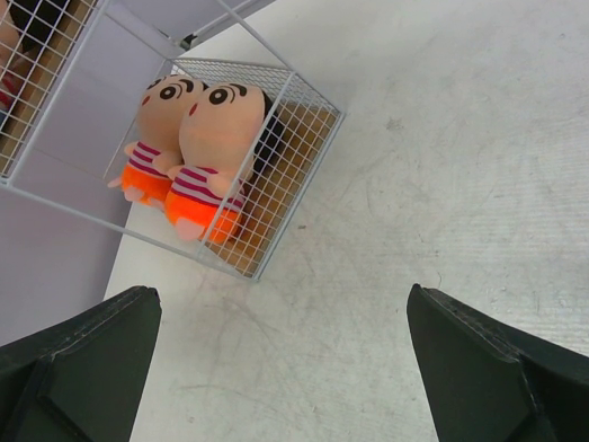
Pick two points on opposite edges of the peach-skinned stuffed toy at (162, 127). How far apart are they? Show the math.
Real span ~ 16.9 cm
Opposite edges: (134, 201), (182, 75)
Span in the image = sqrt((182 - 134)**2 + (201 - 75)**2) = 135 px
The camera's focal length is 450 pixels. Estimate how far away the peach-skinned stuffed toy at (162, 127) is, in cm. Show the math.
Depth = focal length * real span / span in the image = 450 * 16.9 / 135 = 56.3 cm
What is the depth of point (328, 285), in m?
0.397
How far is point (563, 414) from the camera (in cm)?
6.8
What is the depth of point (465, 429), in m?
0.104
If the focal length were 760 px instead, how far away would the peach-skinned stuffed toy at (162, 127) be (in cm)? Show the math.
Depth = focal length * real span / span in the image = 760 * 16.9 / 135 = 95.1 cm
